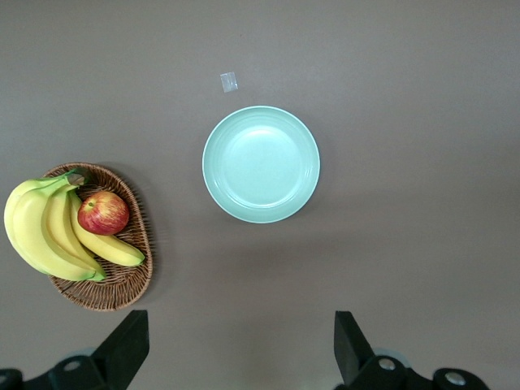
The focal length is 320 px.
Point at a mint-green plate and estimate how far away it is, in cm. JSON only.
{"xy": [261, 158], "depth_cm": 54.5}
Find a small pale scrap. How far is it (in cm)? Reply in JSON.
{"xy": [228, 79], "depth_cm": 52.7}
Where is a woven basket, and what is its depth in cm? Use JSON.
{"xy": [125, 284], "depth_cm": 59.4}
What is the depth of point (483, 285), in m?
0.573
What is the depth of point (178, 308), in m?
0.611
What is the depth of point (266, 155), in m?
0.544
